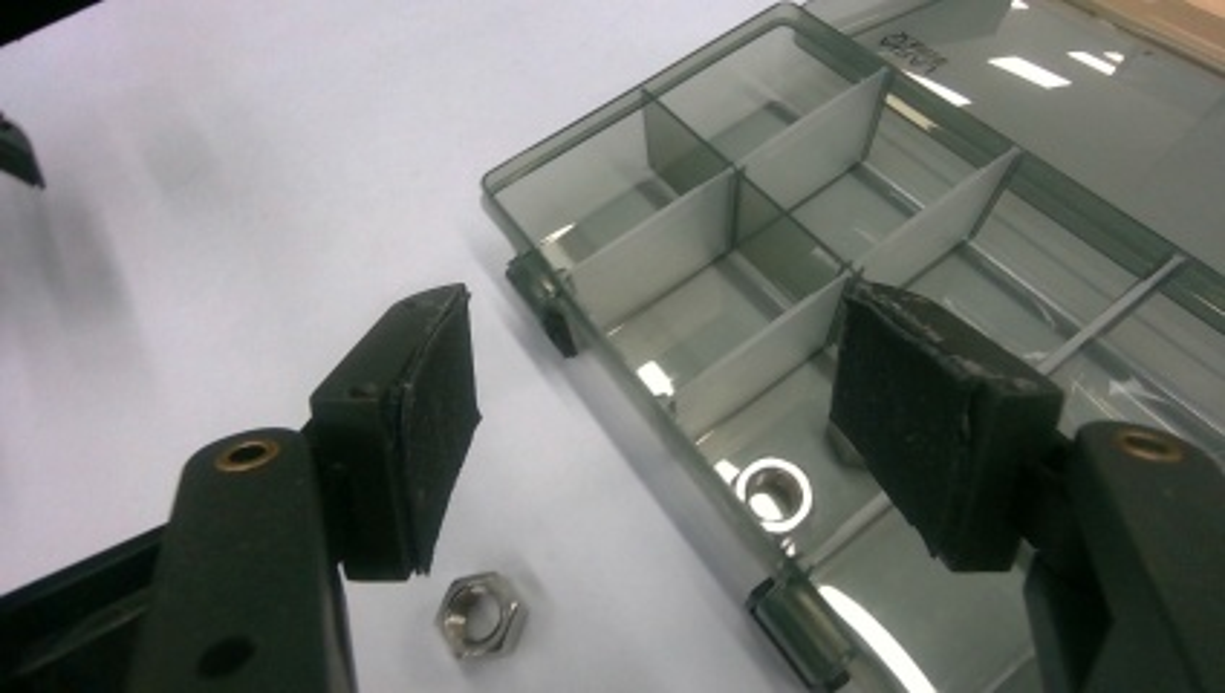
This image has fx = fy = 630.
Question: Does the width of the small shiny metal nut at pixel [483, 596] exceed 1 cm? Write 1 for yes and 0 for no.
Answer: 1

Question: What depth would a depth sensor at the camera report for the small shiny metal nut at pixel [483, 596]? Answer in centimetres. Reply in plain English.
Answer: From where the picture was taken, the small shiny metal nut at pixel [483, 596] is about 17.7 cm away.

